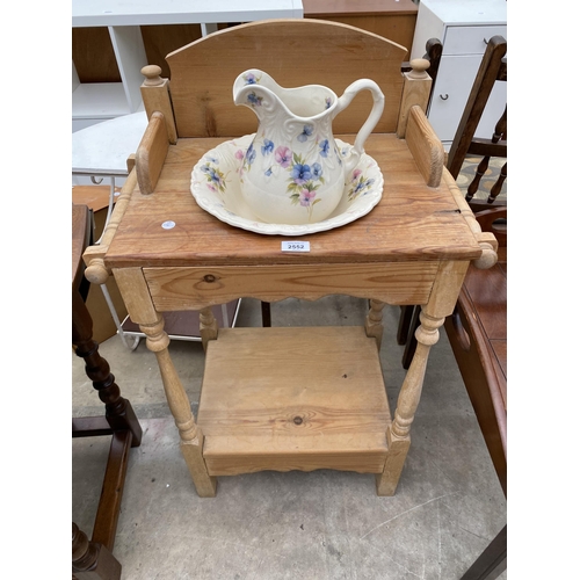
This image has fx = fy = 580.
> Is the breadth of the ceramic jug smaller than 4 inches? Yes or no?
no
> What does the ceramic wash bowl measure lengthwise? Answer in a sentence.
In the real world, the longest dimension of the ceramic wash bowl is about 14.0 inches.
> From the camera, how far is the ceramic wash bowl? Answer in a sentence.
Seen from the camera, the ceramic wash bowl lies at a depth of 43.4 inches.
